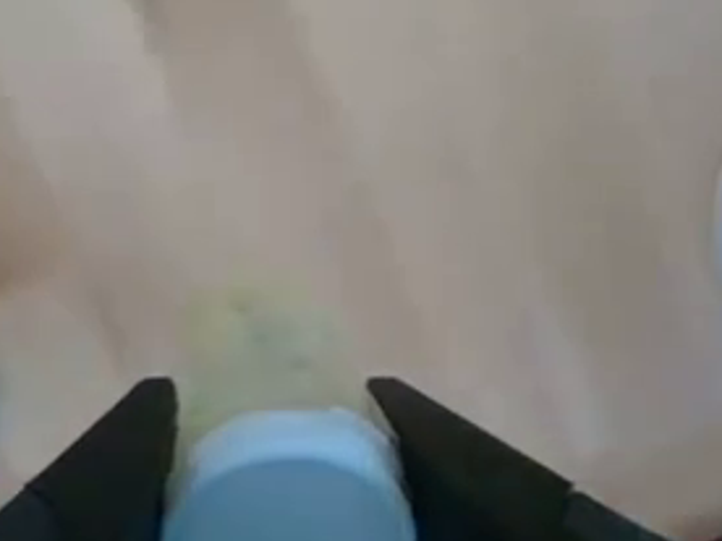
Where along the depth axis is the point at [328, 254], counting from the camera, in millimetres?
279

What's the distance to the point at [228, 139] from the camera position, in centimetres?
26.3

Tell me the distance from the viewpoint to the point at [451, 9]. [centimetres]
28.5

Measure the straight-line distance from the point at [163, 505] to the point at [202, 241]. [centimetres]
18.8

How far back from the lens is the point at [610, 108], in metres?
0.310

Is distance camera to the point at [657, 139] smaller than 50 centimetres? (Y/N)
Y.

